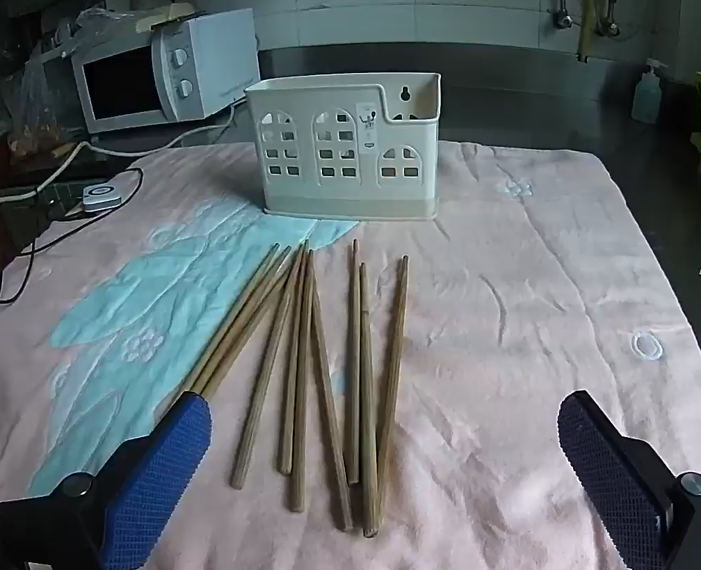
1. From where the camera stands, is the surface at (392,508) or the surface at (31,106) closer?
The surface at (392,508) is nearer.
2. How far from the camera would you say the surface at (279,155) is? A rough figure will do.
The depth is 0.43 meters.
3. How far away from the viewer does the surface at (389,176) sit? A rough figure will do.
The depth is 0.42 meters.
